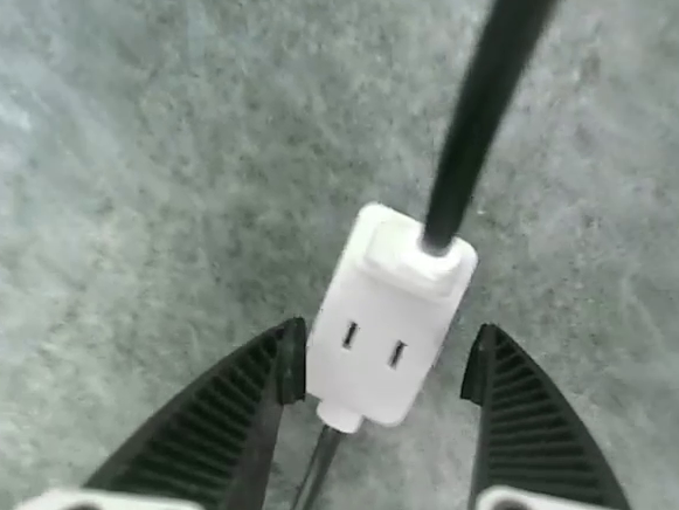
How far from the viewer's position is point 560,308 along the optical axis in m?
0.14

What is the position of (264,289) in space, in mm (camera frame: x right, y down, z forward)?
(-21, 10, 146)

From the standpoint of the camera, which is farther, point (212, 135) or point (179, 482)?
point (212, 135)

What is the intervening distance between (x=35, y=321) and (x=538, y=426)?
138 mm

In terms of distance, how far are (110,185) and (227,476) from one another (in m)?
0.10

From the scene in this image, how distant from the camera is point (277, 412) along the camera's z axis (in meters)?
0.11

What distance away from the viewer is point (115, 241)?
149mm

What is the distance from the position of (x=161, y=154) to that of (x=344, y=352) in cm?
7.3

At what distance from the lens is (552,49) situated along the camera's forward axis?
13.1cm

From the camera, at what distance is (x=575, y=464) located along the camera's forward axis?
84 mm

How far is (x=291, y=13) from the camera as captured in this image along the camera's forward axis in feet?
0.45

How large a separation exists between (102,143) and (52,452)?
92mm

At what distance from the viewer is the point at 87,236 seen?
0.15 metres

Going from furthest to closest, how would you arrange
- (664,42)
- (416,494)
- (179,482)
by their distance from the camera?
(416,494) → (664,42) → (179,482)

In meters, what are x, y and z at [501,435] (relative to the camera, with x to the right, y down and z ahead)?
(0.028, 0.032, 0.092)

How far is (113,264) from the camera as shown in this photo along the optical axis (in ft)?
0.49

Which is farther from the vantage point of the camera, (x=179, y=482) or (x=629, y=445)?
(x=629, y=445)
